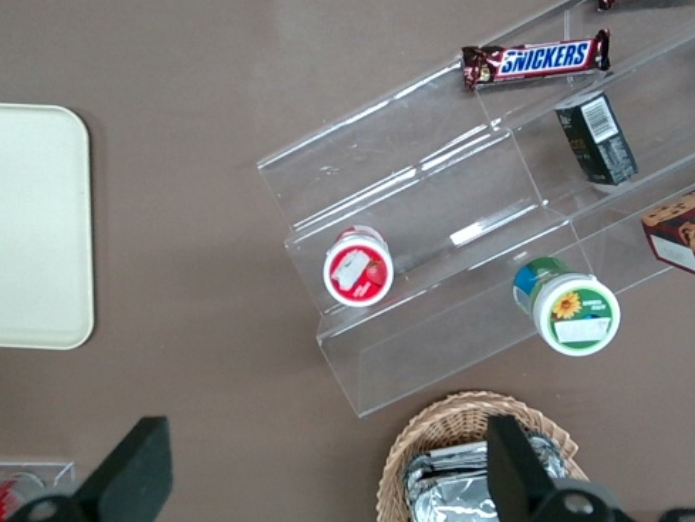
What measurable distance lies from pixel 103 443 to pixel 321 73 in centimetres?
46.9

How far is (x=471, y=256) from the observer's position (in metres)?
0.558

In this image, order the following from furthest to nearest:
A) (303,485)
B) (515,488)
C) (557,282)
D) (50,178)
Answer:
(303,485)
(50,178)
(557,282)
(515,488)

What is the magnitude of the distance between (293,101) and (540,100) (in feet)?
0.796

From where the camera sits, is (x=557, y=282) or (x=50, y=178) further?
(x=50, y=178)

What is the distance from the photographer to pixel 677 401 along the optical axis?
0.606 meters

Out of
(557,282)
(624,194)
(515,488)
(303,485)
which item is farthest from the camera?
(303,485)

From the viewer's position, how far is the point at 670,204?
1.412 ft

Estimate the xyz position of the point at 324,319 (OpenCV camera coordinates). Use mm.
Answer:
(-23, 59, 585)

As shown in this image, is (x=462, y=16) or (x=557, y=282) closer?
(x=557, y=282)

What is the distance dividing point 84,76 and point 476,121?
1.279ft

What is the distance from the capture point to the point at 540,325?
351mm

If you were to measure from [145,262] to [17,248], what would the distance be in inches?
5.25

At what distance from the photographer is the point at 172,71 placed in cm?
55.4

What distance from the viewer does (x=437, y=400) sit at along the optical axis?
0.615m

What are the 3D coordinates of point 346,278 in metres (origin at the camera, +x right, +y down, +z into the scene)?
(-0.001, 0.012, 0.415)

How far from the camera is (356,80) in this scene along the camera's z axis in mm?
545

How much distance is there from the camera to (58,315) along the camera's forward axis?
0.618 m

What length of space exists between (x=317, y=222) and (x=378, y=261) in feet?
0.576

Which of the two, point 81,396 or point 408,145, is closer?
point 408,145

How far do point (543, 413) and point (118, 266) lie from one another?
476mm

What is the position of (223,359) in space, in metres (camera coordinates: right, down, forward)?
(-0.133, 0.105, 0.621)

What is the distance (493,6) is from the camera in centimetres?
52.3
